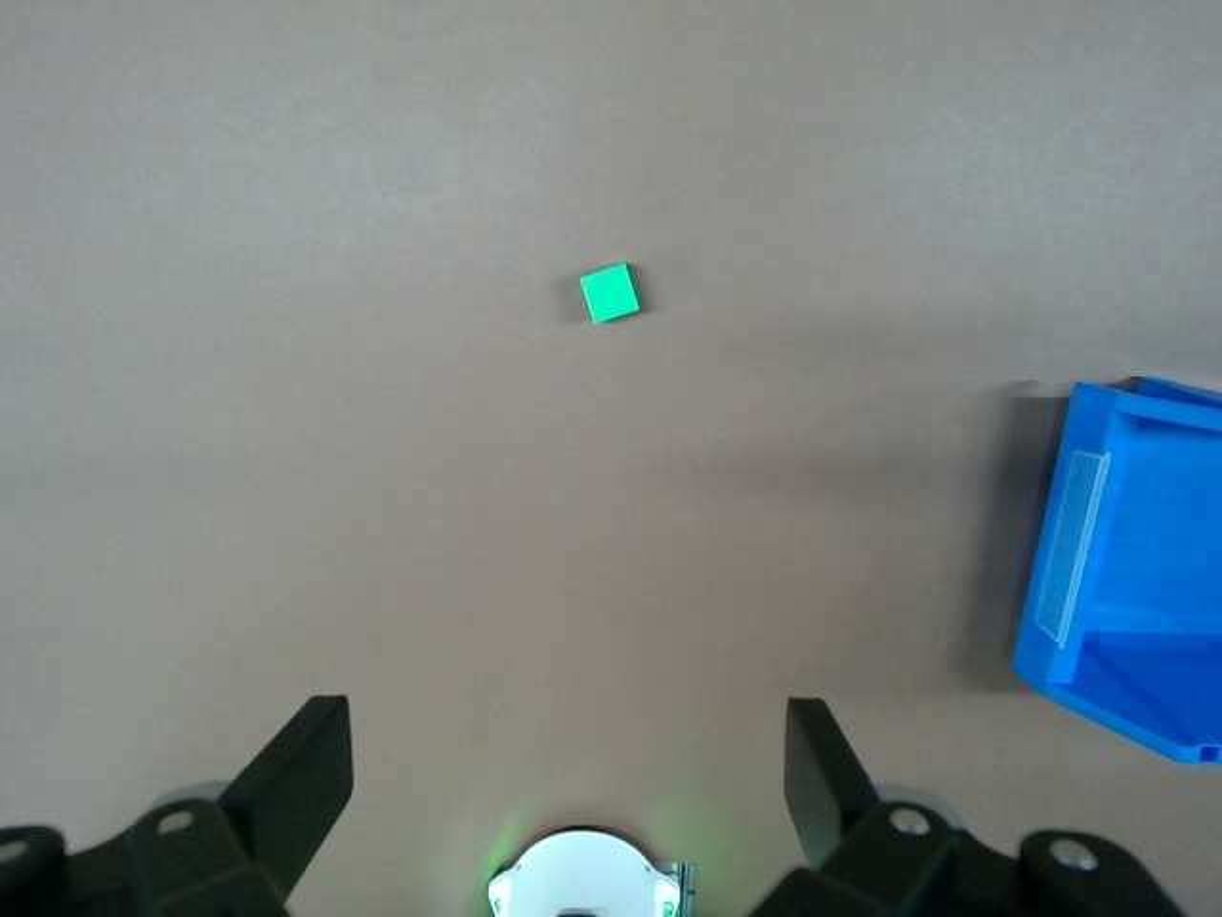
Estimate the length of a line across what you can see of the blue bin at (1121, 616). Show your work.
True span ≈ 24.9 cm
Edge pixels: (1117, 390), (1117, 730)
Span in pixels = 730 - 390 = 340 px
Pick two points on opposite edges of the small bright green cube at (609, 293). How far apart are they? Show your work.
True span ≈ 3.4 cm
Edge pixels: (602, 270), (616, 316)
Span in pixels = sqrt((616 - 602)^2 + (316 - 270)^2) = 48 px
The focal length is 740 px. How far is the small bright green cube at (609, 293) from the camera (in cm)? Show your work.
Distance = focal length * true span / span in pixels = 740 * 3.4 / 48 = 52.4 cm
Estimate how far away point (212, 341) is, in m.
0.59
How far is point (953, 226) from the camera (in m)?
0.55
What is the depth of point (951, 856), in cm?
9.8
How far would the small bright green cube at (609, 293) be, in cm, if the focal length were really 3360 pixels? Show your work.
Distance = focal length * true span / span in pixels = 3360 * 3.4 / 48 = 238.0 cm
